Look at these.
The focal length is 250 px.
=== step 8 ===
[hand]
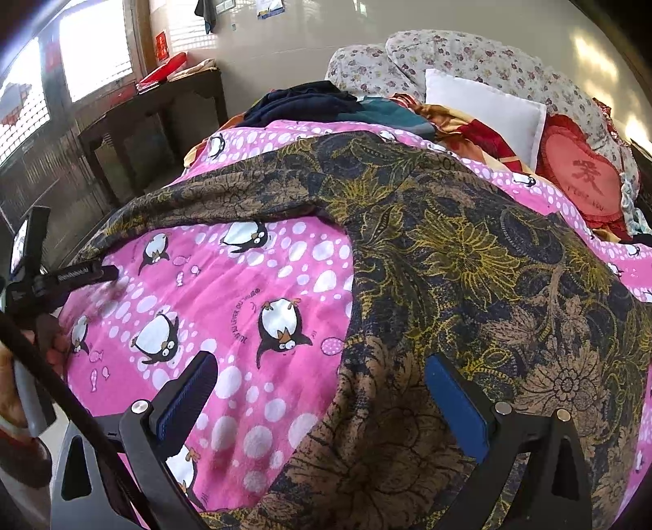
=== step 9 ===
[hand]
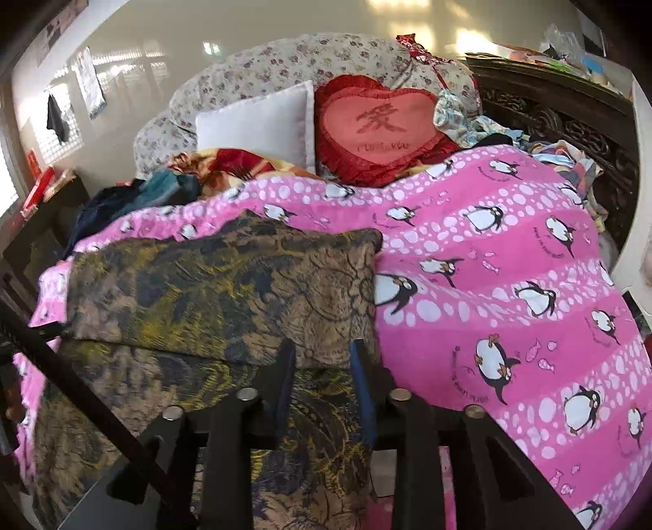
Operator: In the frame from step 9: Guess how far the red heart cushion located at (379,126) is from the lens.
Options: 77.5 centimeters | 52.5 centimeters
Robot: 52.5 centimeters
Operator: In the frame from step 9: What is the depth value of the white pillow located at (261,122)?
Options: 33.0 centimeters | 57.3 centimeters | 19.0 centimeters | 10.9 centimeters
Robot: 57.3 centimeters
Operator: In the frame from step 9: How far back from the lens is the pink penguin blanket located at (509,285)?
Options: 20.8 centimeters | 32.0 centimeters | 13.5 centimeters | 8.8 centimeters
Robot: 20.8 centimeters
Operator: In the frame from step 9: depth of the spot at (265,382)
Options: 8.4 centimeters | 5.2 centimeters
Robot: 8.4 centimeters
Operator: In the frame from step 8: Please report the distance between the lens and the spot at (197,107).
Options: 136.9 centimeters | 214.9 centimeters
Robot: 136.9 centimeters
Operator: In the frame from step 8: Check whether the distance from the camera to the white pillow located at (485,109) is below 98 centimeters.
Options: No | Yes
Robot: Yes
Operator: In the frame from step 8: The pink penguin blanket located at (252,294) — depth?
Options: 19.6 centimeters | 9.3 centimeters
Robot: 19.6 centimeters
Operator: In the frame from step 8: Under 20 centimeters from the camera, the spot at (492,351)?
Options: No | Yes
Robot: Yes
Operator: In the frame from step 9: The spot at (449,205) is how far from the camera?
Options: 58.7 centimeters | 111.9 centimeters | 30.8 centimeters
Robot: 30.8 centimeters
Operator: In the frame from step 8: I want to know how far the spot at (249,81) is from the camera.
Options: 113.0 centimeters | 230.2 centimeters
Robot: 113.0 centimeters
